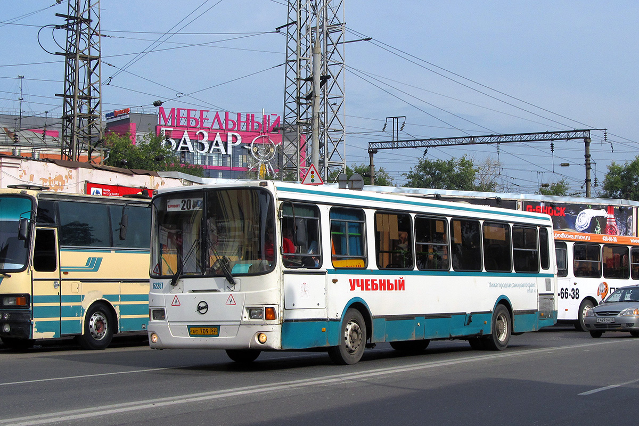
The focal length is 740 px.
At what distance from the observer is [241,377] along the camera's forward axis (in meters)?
10.2

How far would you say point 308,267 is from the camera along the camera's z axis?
10984 millimetres

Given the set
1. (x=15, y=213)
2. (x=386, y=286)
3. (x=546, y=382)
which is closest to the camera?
(x=546, y=382)

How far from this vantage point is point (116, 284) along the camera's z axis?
16781 mm

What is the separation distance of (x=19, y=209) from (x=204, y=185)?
6068 mm

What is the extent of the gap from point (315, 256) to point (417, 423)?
4.35m

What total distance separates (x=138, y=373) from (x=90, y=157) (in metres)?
25.1

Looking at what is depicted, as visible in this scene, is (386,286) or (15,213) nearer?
(386,286)

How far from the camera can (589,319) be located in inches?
832

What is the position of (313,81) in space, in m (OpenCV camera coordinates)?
(-0.17, -4.03, 22.86)

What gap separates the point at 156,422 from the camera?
6.84 metres

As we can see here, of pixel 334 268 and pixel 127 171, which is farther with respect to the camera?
pixel 127 171

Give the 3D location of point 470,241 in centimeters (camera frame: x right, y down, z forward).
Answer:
(302, 57, 1485)

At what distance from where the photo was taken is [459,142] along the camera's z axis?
54469mm

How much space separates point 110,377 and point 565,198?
3755 centimetres

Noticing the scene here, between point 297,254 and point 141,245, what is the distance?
302 inches

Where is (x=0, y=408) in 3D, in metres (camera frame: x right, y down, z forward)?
(-3.25, 1.99, 7.60)

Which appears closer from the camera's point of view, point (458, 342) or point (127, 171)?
point (458, 342)

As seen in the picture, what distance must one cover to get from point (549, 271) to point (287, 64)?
21.6 m

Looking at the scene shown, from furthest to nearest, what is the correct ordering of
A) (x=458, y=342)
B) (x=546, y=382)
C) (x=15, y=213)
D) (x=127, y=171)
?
(x=127, y=171), (x=458, y=342), (x=15, y=213), (x=546, y=382)

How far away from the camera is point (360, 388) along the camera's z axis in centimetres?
912

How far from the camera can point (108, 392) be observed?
8.71 metres

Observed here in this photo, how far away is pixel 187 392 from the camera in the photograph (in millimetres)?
8664
